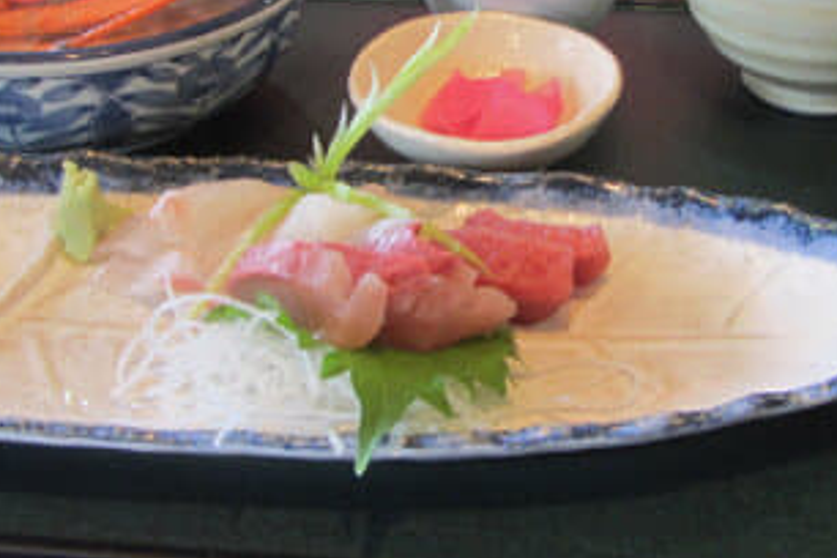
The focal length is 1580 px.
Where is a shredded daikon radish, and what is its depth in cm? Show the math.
Location: (253, 378)
Endpoints: (124, 348), (499, 411)
Apparent span = sqrt((499 - 124)^2 + (411 - 348)^2) = 380 px
Real span ≈ 9.8 cm
Distance from the camera = focal length * real span / apparent span = 1580 * 9.8 / 380 = 40.7 cm
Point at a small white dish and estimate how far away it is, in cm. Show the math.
Location: (490, 58)
Endpoints: (348, 88), (622, 86)
Apparent span = sqrt((622 - 348)^2 + (88 - 86)^2) = 274 px
Real span ≈ 9.1 cm
Distance from the camera = focal length * real span / apparent span = 1580 * 9.1 / 274 = 52.5 cm
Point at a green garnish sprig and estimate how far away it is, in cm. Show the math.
Location: (351, 140)
Endpoints: (220, 288), (477, 15)
Apparent span = sqrt((477 - 220)^2 + (288 - 15)^2) = 375 px
Real span ≈ 10.7 cm
Distance from the camera = focal length * real span / apparent span = 1580 * 10.7 / 375 = 45.1 cm
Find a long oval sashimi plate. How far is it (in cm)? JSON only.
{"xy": [56, 329], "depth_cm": 42.8}
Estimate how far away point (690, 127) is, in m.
0.534
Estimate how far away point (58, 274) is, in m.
0.445
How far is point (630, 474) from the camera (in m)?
0.388
